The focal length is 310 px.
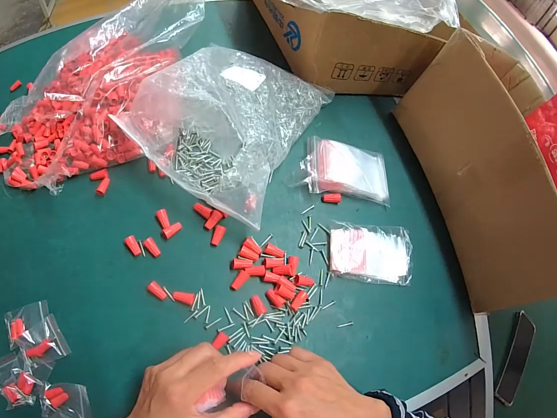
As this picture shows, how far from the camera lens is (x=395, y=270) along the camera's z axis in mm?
371

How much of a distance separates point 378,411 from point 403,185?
0.317 meters

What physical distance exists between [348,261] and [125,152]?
1.001 ft

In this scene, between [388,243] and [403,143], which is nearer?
[388,243]

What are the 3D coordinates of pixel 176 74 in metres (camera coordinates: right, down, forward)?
(-0.113, -0.163, 0.326)

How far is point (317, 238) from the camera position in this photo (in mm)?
370

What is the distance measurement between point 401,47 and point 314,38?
13.6cm

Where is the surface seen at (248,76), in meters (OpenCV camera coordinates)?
(-0.033, -0.176, 0.380)

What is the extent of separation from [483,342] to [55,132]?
71.5 centimetres

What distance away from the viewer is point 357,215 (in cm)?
39.6

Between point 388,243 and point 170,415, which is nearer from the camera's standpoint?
point 170,415

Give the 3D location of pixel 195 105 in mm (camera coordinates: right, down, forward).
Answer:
(-104, -138, 379)

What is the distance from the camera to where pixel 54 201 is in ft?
1.034

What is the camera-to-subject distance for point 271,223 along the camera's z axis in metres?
0.368

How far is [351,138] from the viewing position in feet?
1.459

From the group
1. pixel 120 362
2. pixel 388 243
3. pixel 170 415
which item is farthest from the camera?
pixel 388 243

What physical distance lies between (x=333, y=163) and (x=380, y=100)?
19.8cm

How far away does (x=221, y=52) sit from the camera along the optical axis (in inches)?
16.56

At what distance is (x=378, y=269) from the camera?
36.5cm

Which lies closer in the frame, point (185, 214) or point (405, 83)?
point (185, 214)

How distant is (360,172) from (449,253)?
7.28 inches

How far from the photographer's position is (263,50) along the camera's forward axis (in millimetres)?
501

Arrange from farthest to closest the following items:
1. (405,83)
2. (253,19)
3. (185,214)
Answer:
(253,19), (405,83), (185,214)
